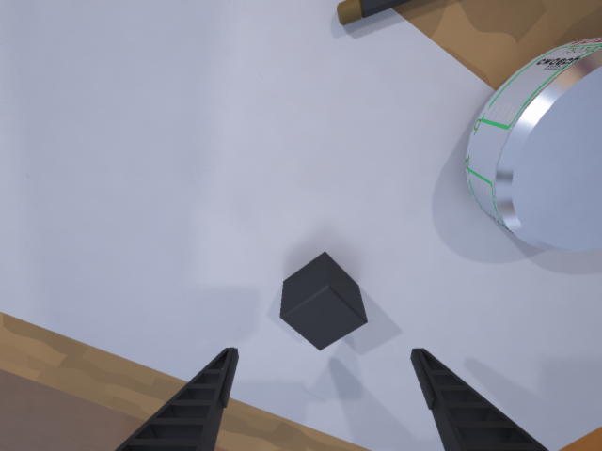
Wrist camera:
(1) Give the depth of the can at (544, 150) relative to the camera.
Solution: Around 11.5 centimeters.
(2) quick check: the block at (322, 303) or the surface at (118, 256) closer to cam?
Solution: The block at (322, 303).
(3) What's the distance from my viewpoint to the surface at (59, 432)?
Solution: Around 45.8 centimeters.
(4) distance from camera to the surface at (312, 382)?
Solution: Around 22.9 centimeters.
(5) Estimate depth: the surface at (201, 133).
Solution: Around 14.8 centimeters.
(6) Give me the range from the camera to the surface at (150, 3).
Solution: Around 12.5 centimeters.
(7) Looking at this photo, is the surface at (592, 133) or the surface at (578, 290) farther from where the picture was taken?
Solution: The surface at (578, 290).
